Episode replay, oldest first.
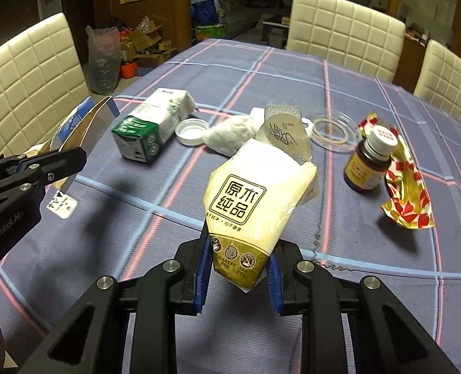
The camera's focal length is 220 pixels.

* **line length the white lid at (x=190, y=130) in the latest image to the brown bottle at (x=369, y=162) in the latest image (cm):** 20.7
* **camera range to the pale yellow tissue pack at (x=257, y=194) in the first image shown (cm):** 10.5
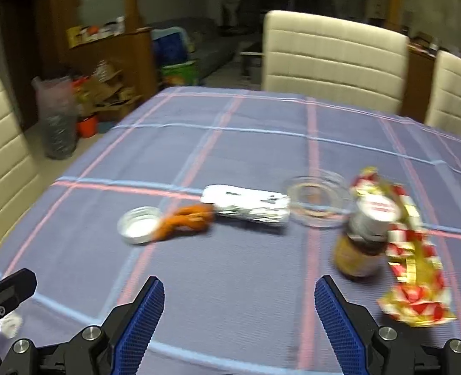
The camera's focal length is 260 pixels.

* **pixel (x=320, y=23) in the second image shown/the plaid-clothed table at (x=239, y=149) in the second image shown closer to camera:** plaid-clothed table at (x=239, y=149) in the second image shown
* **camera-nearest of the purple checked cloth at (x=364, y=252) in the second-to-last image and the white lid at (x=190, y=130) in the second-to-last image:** purple checked cloth
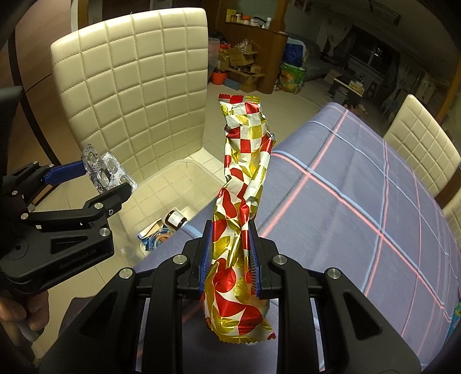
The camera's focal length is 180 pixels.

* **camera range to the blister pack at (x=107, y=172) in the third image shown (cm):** 13.8
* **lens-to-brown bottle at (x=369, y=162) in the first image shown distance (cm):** 18.6
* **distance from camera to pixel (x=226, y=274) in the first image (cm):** 9.5
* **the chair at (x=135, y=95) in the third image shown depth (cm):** 34.1
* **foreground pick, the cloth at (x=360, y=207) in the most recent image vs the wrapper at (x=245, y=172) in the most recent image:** wrapper
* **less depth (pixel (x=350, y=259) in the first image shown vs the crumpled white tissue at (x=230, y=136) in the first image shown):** pixel (x=350, y=259) in the first image shown
